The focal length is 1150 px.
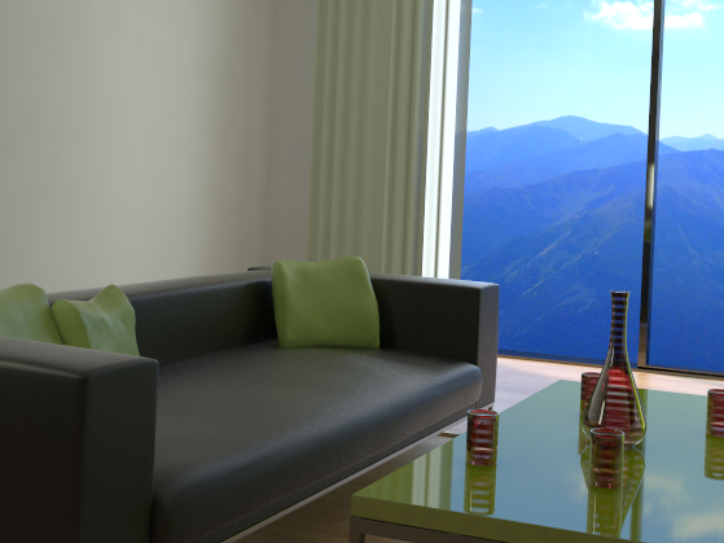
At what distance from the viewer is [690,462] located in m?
2.86

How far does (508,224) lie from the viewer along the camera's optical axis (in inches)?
494

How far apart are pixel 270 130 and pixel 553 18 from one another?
6032mm

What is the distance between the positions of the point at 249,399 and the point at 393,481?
0.83 m

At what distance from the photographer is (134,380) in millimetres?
2356

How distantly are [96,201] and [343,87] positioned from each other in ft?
6.03

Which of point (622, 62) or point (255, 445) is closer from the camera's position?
point (255, 445)

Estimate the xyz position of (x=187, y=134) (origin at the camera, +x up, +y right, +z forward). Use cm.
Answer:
(78, -99, 647)

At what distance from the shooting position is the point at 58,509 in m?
2.24

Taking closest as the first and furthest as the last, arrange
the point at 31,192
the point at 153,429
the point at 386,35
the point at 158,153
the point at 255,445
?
the point at 153,429
the point at 255,445
the point at 31,192
the point at 158,153
the point at 386,35

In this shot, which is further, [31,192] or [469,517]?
[31,192]

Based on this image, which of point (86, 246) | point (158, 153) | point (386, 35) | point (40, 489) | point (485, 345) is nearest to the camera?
point (40, 489)

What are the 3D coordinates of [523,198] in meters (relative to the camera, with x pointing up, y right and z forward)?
(0.80, 1.78, 12.54)

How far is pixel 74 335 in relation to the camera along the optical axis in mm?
3100

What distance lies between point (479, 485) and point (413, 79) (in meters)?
4.43

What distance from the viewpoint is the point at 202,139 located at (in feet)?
21.7

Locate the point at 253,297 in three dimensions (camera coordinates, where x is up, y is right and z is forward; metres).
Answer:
(-0.09, -0.40, 4.29)

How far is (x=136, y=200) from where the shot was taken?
6092mm

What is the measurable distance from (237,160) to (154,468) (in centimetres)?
457

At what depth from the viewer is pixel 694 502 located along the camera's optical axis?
8.19ft

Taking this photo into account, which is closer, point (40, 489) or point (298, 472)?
point (40, 489)

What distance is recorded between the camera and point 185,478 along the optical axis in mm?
2552

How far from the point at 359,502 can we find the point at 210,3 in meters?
4.68
